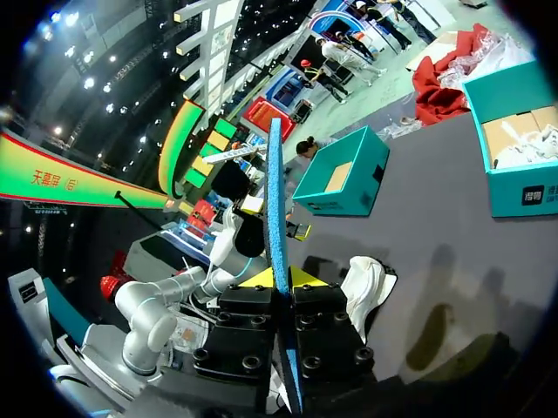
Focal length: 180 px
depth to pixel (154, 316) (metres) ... 0.32
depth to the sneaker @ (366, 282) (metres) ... 0.32
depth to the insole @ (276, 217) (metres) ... 0.10
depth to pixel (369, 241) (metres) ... 0.49
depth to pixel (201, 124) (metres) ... 7.19
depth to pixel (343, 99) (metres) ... 4.21
